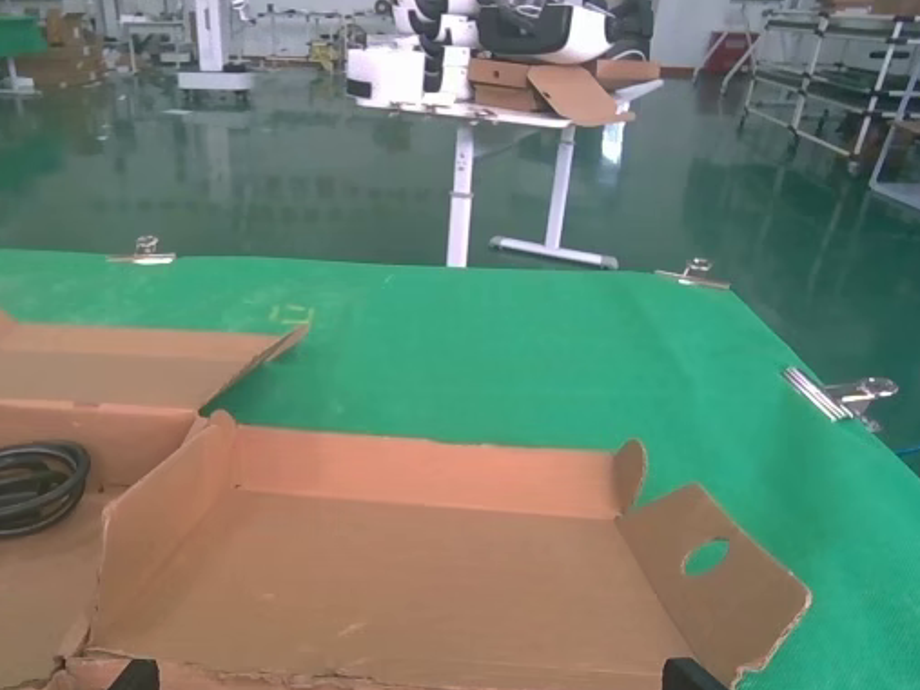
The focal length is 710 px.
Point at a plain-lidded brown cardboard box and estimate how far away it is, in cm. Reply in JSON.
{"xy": [380, 618], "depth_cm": 30.0}
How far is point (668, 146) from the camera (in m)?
3.919
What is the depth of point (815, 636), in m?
0.328
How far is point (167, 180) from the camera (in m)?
3.257
